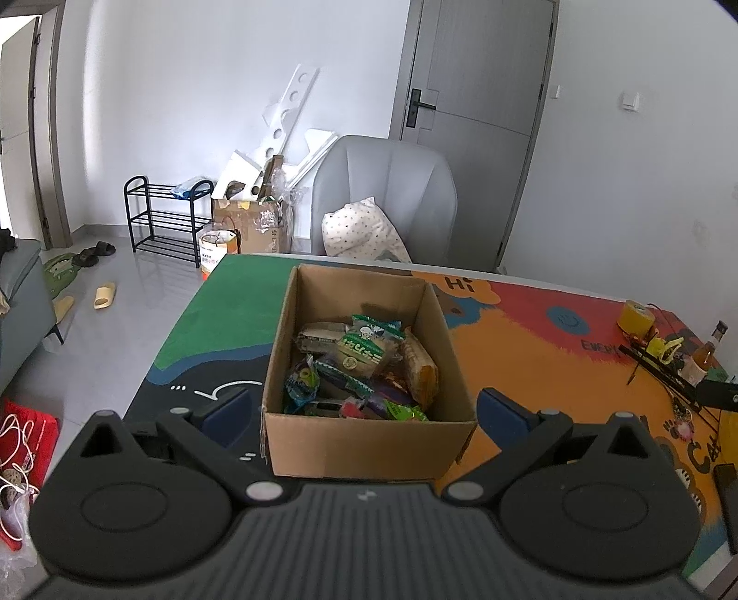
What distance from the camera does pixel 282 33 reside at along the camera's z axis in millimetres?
1424

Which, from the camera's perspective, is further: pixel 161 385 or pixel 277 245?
pixel 277 245

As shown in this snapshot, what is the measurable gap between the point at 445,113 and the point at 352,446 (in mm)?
1966

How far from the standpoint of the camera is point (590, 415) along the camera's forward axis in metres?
0.38

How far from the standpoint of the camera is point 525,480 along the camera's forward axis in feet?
0.19

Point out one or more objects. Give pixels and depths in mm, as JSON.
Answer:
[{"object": "grey chair", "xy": [392, 184], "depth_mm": 1118}, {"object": "pillow", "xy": [360, 233], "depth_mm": 1049}, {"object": "snack packets", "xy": [364, 355], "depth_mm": 333}, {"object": "cardboard box", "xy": [369, 443], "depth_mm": 234}]

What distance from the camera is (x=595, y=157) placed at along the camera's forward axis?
3.860 feet

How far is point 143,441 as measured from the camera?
0.08 meters

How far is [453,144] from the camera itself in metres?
1.81

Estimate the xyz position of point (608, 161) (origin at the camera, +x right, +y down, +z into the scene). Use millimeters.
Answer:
(1032, -625, 1090)

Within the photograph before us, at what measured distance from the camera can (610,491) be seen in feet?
0.16

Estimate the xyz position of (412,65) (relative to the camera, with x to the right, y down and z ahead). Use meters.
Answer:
(0.262, -1.353, 1.548)

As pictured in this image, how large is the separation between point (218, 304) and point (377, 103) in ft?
5.57

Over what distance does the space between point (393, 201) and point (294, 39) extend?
127.8 cm

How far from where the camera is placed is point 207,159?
6.041 feet

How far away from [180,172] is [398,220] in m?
1.61

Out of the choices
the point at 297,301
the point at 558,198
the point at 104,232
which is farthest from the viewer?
the point at 104,232

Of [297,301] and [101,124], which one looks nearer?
[297,301]
